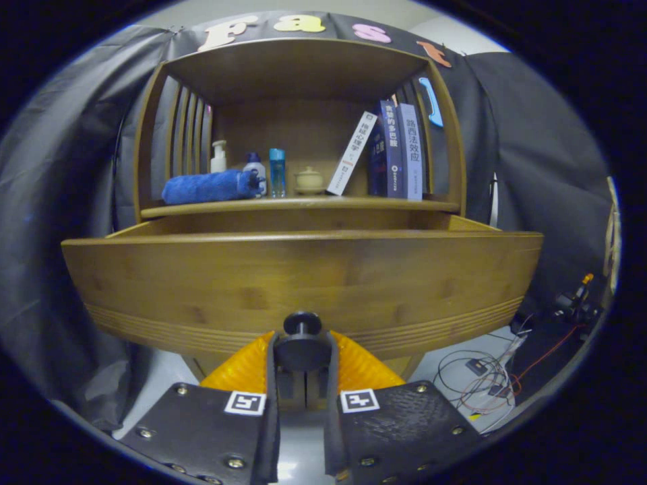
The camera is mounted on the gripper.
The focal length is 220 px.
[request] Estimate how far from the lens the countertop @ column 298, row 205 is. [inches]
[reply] 11.8 in
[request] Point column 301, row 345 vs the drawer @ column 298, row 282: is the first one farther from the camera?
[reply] No
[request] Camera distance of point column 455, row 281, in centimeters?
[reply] 15.1 cm
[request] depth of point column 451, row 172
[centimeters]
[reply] 32.7 cm
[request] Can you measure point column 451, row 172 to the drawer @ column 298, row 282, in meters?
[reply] 0.355 m
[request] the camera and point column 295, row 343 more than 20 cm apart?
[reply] No
